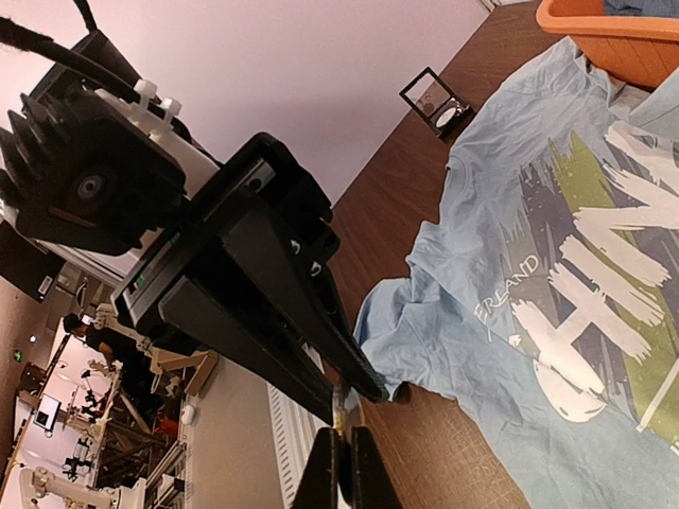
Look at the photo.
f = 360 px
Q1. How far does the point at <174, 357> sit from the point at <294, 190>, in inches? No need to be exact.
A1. around 31 in

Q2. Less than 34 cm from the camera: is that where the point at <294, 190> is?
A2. yes

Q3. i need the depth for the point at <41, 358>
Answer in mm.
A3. around 2987 mm

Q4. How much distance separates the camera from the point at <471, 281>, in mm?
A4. around 292 mm

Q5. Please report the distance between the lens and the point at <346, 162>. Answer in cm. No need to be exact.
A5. around 74 cm

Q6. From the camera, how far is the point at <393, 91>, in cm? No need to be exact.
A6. around 70 cm

